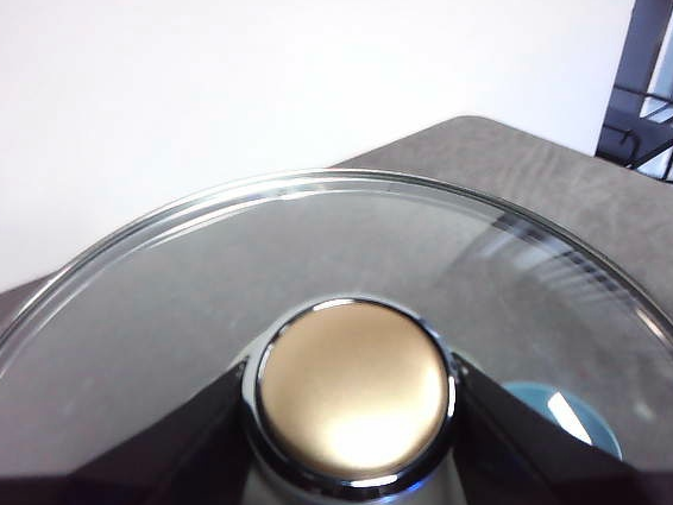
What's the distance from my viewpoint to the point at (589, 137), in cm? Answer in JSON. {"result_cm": 152.6}
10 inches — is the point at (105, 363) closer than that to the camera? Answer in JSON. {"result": true}
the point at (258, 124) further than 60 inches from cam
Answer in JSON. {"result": false}
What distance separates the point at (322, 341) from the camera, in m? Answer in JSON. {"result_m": 0.106}
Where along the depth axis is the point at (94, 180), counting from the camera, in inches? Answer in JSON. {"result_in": 27.1}
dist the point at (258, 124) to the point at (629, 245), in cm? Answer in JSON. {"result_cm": 54.5}
